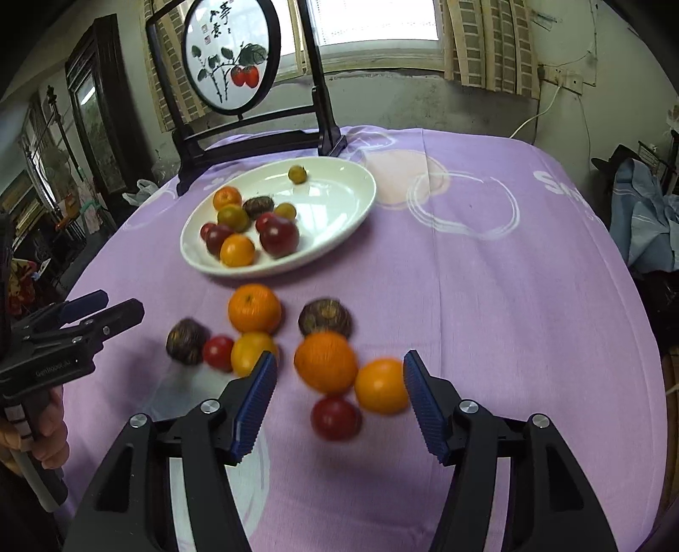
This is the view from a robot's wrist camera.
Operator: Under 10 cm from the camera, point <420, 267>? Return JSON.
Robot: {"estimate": false}
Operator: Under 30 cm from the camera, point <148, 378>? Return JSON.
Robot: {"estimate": true}
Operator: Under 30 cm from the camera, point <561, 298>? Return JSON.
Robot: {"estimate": true}
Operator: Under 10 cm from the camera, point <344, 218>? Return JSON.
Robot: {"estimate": false}
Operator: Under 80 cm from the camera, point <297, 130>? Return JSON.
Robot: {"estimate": true}
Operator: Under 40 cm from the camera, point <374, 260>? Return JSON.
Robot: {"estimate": true}
